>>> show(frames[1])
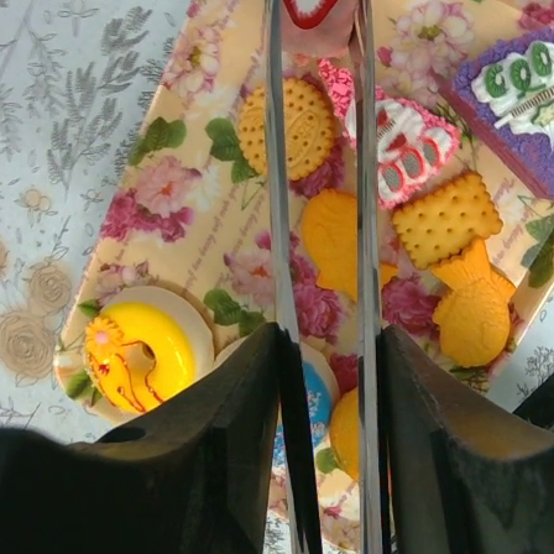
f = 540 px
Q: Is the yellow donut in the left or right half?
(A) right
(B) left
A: B
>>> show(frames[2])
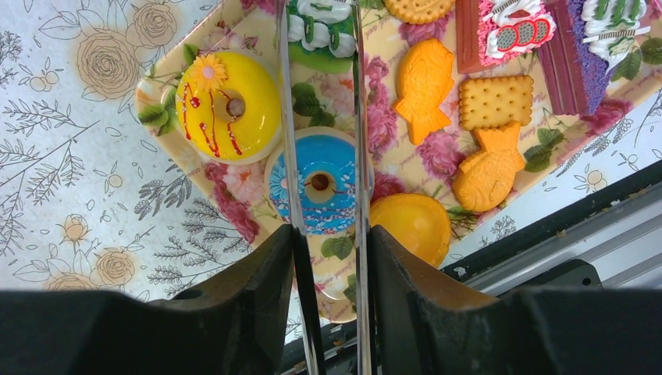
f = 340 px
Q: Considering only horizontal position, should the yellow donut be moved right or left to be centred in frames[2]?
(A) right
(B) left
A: A
